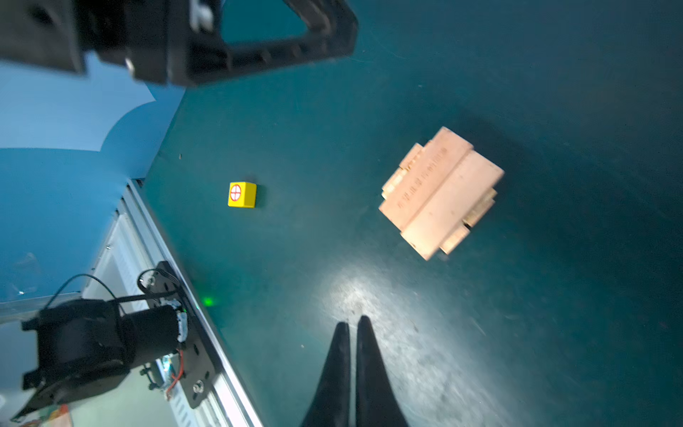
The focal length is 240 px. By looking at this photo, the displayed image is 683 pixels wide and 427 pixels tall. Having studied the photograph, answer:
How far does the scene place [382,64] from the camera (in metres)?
0.25

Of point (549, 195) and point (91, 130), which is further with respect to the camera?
point (91, 130)

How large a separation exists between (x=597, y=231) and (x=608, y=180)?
0.03 meters

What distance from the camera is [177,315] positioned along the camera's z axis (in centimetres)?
33.5

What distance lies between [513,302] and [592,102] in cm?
14.5

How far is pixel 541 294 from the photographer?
169 mm

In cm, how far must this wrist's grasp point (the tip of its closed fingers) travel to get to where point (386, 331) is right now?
14.4

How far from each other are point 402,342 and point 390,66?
24.8 centimetres

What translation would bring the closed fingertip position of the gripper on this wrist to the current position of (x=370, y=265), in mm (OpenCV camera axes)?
(27, 13, 137)

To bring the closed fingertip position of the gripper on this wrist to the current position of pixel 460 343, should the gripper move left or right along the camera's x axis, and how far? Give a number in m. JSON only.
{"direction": "right", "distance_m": 0.094}

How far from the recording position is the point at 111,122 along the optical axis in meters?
0.42

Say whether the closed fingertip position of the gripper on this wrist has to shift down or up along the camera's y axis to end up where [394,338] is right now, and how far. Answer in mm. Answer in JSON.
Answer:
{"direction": "down", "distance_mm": 68}

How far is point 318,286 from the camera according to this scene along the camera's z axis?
25.5 centimetres

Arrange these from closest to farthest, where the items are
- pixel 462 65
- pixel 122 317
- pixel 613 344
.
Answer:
1. pixel 613 344
2. pixel 462 65
3. pixel 122 317

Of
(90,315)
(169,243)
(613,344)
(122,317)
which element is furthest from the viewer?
(169,243)

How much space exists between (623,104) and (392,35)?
0.633 ft

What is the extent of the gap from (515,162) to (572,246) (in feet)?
0.22

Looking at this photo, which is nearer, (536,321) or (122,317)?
(536,321)

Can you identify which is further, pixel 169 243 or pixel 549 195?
pixel 169 243

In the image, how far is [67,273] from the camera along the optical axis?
506 mm

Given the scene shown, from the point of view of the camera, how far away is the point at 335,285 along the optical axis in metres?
0.25

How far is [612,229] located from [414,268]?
0.433 ft

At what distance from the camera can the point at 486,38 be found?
8.18 inches

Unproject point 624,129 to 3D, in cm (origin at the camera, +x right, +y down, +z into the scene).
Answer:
(18.9, -4.1, 16.0)

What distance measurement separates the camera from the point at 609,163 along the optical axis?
6.36 inches

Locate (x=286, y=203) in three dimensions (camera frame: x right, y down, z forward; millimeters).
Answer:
(-69, 9, 291)

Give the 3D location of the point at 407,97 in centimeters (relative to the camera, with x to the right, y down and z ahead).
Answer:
(6.3, -9.0, 23.5)
